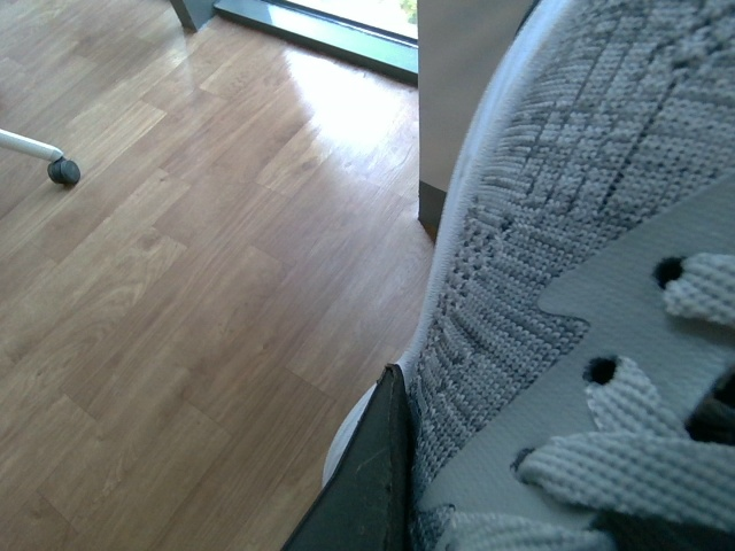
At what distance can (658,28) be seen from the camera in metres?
0.063

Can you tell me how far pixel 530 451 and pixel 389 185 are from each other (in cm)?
86.9

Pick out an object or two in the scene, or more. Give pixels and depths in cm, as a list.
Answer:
- grey sneaker (573,172): 6.6 cm
- wooden floor (345,105): 102.3 cm

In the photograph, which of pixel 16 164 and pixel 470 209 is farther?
pixel 16 164

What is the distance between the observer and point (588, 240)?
2.47 inches

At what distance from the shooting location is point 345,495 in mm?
62

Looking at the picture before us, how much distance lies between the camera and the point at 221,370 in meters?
0.753

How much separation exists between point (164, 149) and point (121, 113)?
0.192 metres

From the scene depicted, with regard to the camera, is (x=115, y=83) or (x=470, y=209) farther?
(x=115, y=83)

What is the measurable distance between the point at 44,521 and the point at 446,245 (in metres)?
0.850

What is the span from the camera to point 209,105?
1.068 meters

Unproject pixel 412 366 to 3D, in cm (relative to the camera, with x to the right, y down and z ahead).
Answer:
(0.9, 1.7, 9.0)

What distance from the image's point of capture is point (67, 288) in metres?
0.868

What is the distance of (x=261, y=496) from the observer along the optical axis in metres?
0.654

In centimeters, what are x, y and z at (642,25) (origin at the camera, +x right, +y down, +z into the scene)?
(3.9, -3.6, 6.5)

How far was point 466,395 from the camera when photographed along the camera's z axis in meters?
0.071

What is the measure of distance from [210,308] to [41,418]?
12.63 inches

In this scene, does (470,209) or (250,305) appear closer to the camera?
(470,209)
